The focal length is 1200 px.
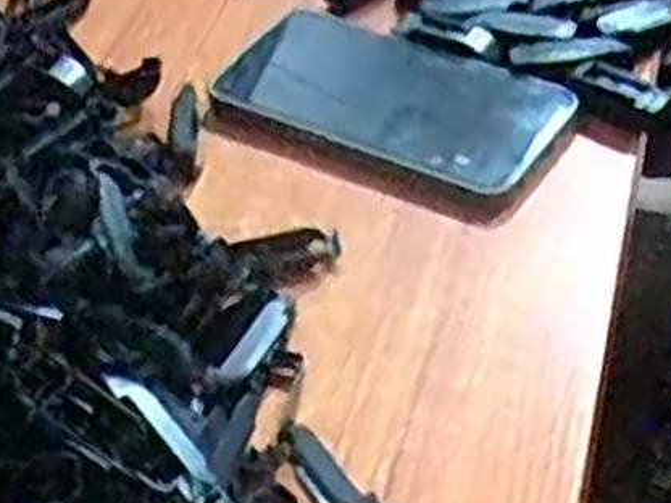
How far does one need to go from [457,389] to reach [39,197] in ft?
0.594

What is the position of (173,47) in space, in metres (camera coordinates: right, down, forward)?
(-0.082, -0.103, 0.612)

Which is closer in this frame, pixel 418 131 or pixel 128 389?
pixel 128 389

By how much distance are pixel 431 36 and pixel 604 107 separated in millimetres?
97

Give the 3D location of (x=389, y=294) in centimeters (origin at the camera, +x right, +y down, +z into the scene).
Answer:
(2.2, 1.7, 48.0)

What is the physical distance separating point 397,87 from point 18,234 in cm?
19.6

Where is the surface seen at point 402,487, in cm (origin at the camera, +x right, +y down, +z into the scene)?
(2.3, 8.1, 41.2)

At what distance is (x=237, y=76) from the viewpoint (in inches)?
22.54

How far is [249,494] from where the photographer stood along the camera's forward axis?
0.407m

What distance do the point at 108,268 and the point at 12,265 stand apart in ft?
0.111

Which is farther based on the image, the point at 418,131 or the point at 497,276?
the point at 418,131

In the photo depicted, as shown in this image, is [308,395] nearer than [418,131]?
Yes

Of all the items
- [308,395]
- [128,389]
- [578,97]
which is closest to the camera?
[128,389]

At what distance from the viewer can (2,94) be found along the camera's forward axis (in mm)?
536

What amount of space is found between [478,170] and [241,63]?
0.443 feet

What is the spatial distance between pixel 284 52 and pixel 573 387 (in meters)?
0.233

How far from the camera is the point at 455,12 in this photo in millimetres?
579

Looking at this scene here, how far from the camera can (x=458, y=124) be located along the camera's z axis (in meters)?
0.532

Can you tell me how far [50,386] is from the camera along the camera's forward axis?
1.278ft

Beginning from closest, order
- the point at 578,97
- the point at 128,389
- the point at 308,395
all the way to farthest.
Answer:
the point at 128,389 < the point at 308,395 < the point at 578,97

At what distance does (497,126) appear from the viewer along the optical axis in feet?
1.721

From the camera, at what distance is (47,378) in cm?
39.1

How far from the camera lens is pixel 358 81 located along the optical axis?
1.849ft
